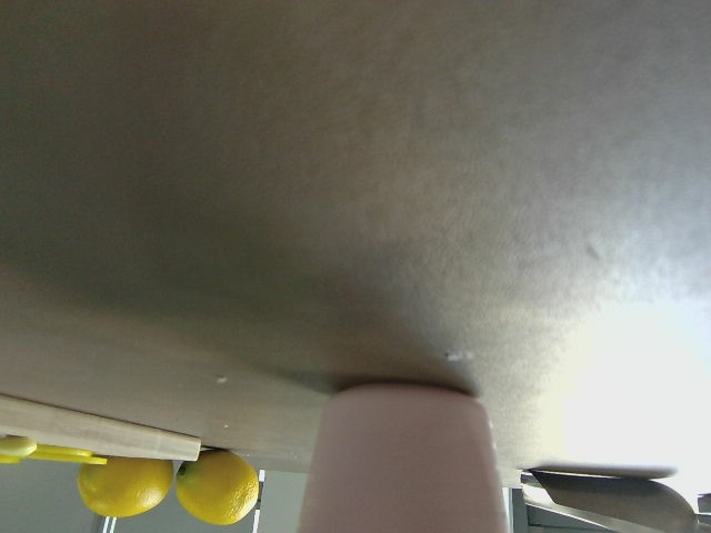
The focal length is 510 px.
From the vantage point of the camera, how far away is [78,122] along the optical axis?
55mm

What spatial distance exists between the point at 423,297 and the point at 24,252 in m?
0.071

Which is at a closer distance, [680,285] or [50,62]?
[50,62]

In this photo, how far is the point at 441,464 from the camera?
14.3 cm

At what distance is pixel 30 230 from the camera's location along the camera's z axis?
3.18 inches

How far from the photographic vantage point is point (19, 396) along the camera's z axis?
26.1cm

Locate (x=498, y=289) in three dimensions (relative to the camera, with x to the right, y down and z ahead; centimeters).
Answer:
(2.4, 0.4, 8.9)

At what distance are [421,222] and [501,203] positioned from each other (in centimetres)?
1.1

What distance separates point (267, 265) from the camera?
8.7 cm

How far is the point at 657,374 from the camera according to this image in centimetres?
13.2

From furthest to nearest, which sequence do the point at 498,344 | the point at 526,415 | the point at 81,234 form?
1. the point at 526,415
2. the point at 498,344
3. the point at 81,234

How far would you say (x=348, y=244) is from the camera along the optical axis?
77 mm

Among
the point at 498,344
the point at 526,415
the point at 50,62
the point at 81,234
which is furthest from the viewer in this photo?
the point at 526,415

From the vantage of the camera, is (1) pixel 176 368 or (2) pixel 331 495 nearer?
(2) pixel 331 495

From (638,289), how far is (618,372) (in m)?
0.058

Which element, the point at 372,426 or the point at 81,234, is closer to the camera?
the point at 81,234

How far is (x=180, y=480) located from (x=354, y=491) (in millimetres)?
394

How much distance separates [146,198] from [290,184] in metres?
0.021

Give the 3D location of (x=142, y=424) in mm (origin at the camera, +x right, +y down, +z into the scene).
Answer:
(-143, 107, 342)

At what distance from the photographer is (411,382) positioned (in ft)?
0.528

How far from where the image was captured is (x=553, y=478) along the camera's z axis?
0.439 m

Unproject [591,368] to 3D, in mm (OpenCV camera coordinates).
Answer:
(59, 26, 130)

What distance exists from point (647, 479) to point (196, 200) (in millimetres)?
503
